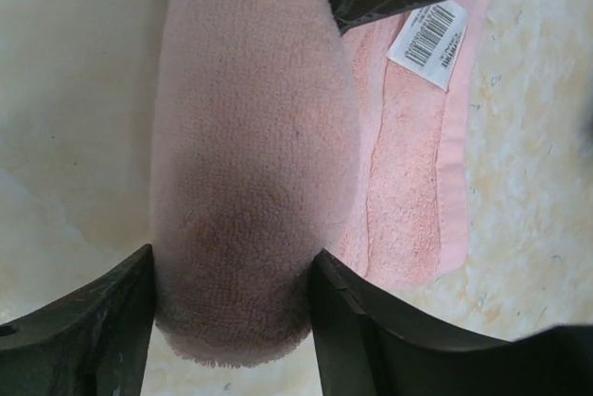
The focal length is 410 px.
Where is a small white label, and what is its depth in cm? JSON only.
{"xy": [424, 50], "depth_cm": 16.9}
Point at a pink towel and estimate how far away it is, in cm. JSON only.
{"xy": [269, 164], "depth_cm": 11.4}
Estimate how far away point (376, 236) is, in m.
0.183
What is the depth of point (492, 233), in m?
0.279
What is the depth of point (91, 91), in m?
0.139
